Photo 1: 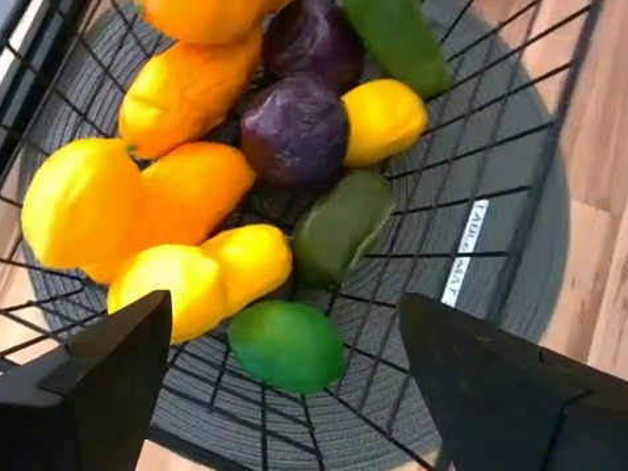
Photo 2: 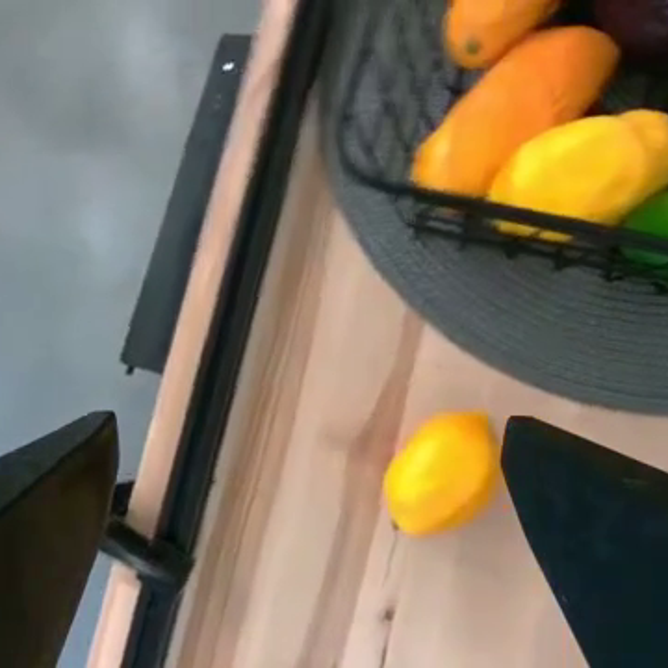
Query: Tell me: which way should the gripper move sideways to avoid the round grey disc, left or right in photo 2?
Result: left
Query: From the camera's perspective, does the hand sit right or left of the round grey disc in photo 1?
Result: right
